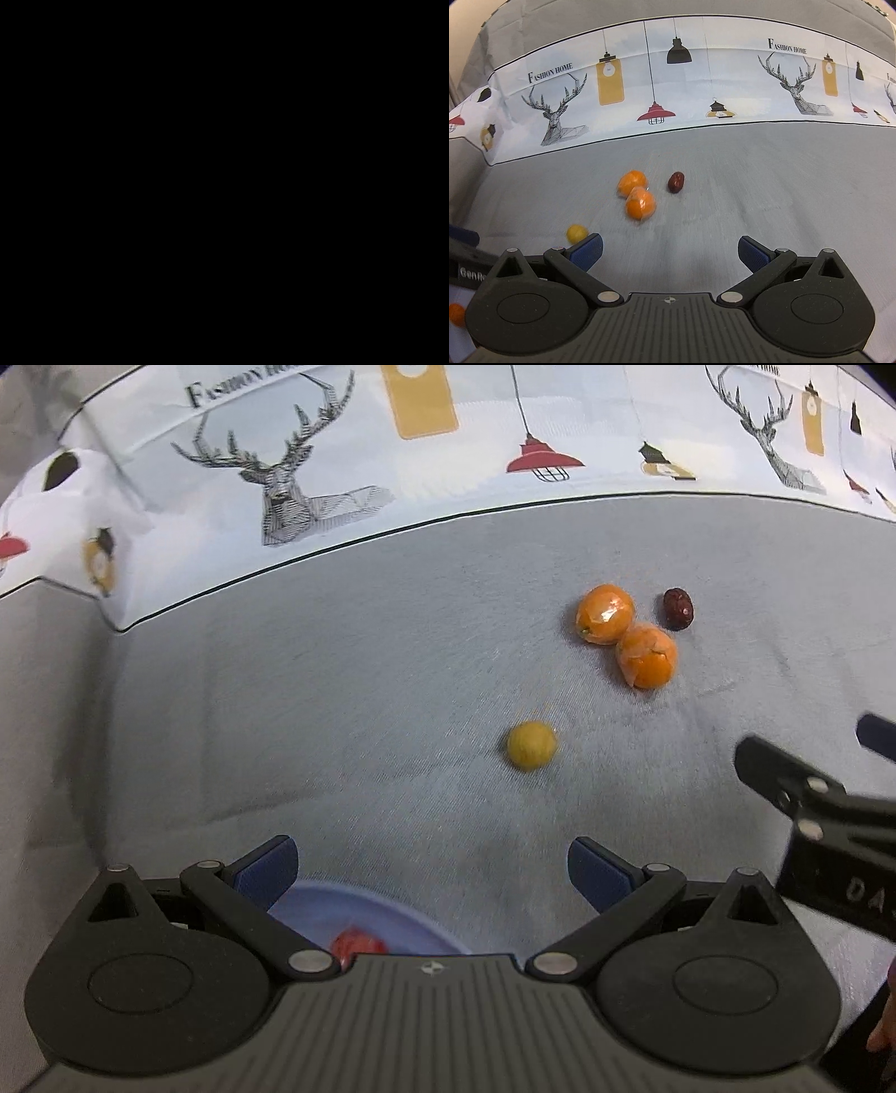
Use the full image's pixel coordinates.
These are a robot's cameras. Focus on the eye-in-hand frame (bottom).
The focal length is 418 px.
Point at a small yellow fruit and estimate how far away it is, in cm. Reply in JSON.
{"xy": [530, 745], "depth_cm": 21.1}
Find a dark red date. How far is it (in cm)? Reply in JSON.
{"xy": [678, 608], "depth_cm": 23.6}
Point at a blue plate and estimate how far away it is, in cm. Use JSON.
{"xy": [357, 903], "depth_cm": 17.8}
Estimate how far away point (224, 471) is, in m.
0.319
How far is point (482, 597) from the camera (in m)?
0.271
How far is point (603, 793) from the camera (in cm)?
20.9
